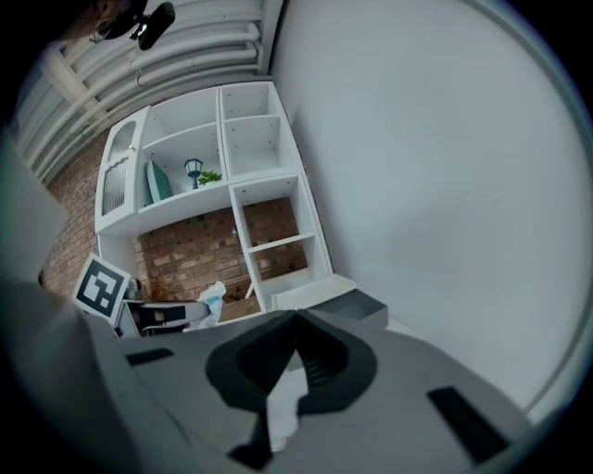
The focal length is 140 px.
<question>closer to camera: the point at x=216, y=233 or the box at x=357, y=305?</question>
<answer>the box at x=357, y=305</answer>
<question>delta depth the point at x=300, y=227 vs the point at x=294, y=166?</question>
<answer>approximately 14.1 centimetres</answer>
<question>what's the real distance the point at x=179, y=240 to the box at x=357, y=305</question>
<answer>approximately 89.9 centimetres</answer>
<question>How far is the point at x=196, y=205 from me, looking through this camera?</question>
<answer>approximately 53.3 centimetres</answer>
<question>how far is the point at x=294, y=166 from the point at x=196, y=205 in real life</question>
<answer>approximately 45.7 centimetres</answer>
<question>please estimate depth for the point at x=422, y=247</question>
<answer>approximately 31.3 centimetres</answer>
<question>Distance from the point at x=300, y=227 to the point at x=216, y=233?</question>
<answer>approximately 47.0 centimetres</answer>
